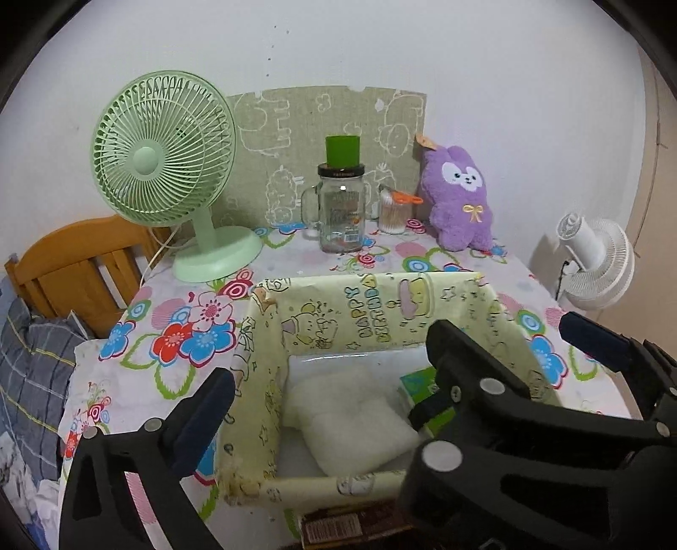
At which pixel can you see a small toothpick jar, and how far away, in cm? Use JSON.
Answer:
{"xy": [391, 216], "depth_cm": 46.0}

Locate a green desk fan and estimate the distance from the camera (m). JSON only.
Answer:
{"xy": [169, 169], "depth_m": 0.225}

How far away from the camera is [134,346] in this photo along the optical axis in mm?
261

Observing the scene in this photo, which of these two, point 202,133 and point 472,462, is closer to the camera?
point 472,462

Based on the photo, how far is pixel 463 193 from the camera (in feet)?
1.313

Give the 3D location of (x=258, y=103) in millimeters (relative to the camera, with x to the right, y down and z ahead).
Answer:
(-152, -352, 362)

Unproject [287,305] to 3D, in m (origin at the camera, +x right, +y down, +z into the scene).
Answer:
(-0.044, 0.008, 0.208)

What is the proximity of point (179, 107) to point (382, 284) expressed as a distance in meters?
0.286

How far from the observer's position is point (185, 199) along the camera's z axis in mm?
266

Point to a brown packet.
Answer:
[339, 526]

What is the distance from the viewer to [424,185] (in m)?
0.442

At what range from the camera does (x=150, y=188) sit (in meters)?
0.229

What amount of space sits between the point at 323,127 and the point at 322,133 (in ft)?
0.040

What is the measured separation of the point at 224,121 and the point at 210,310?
241 mm

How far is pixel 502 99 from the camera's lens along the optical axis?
1.212 ft

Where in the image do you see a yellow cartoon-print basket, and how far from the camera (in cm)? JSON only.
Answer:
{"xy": [372, 304], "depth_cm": 21.4}

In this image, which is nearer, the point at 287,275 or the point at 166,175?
the point at 166,175

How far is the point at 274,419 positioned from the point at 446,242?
15.41 inches

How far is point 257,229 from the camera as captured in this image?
1.661 ft

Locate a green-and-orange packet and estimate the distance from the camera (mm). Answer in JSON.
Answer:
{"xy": [419, 385], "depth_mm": 194}

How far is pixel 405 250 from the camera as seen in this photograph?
42.8 centimetres

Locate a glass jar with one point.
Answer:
(341, 212)
